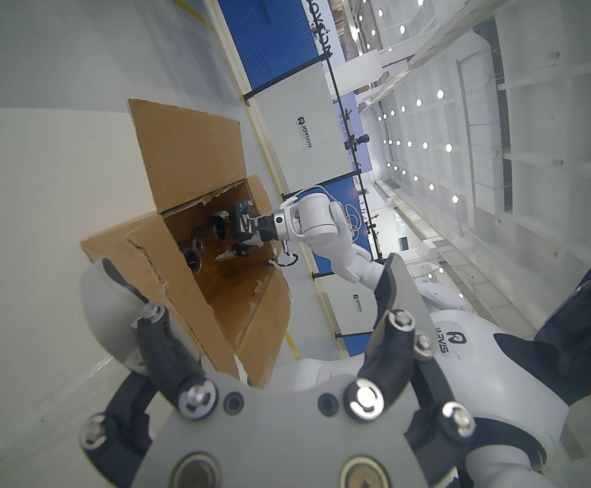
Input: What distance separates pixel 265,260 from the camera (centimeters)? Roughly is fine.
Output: Roughly 58 cm from the viewpoint.
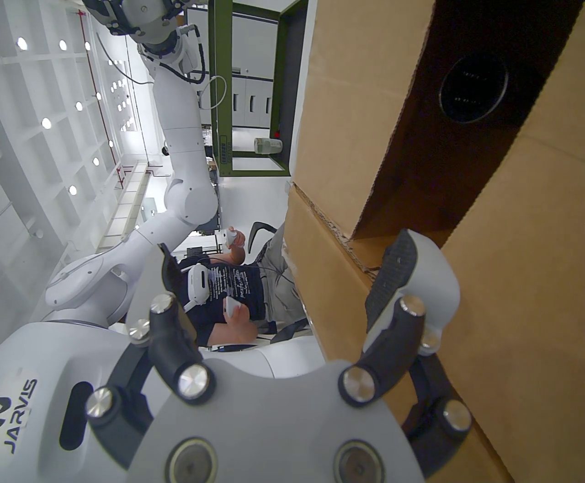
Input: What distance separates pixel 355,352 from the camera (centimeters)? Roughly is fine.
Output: Roughly 18 cm from the viewpoint.
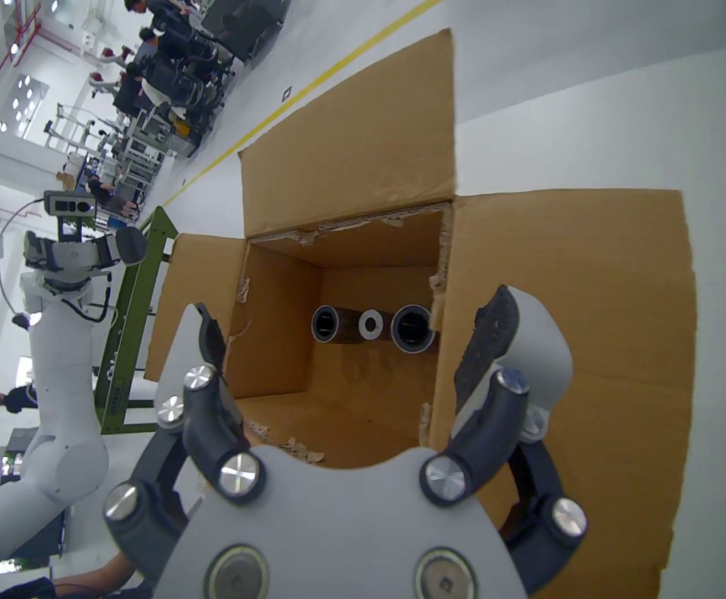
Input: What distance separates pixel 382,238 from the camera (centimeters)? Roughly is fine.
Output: Roughly 28 cm from the viewpoint.
